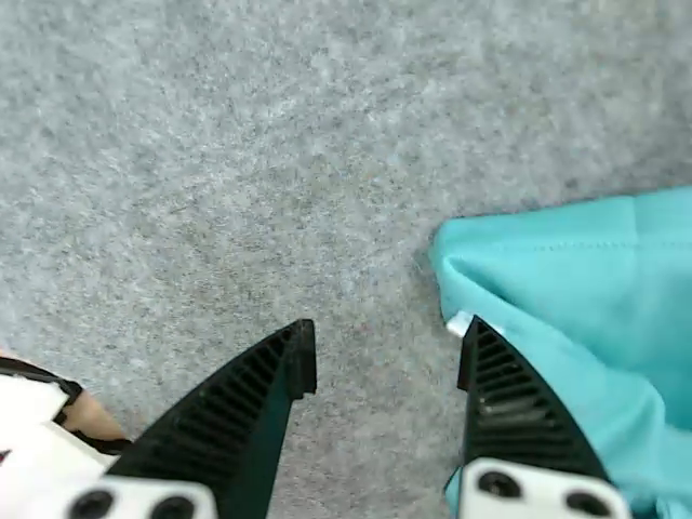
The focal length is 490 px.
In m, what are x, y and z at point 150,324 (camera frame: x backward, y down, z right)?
(-0.212, 0.030, -0.078)

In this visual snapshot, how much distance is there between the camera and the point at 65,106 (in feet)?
0.548

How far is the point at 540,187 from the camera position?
6.45 inches

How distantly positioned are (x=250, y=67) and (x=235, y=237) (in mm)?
62

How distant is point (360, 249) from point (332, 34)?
7.4cm

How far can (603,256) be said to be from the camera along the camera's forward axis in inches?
5.98

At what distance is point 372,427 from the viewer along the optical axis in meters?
0.232

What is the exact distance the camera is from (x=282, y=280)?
194 millimetres

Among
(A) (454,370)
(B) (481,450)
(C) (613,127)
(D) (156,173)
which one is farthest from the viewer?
(A) (454,370)

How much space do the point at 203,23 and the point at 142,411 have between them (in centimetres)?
18.2

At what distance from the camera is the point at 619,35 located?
5.52 inches

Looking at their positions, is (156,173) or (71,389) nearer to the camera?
(156,173)

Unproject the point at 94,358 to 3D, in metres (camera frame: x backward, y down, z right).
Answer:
(-0.225, 0.047, -0.108)

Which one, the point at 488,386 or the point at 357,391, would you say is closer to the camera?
the point at 488,386

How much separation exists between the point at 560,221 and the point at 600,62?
4.7cm

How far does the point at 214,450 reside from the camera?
87mm

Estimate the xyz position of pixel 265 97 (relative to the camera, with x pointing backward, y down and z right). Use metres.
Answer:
(-0.159, -0.051, -0.022)

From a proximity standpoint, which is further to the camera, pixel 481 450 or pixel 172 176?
pixel 172 176

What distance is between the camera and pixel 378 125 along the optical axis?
0.160 m

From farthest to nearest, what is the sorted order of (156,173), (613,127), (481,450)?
1. (156,173)
2. (613,127)
3. (481,450)

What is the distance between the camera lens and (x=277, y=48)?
151 millimetres

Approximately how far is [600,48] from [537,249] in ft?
0.198
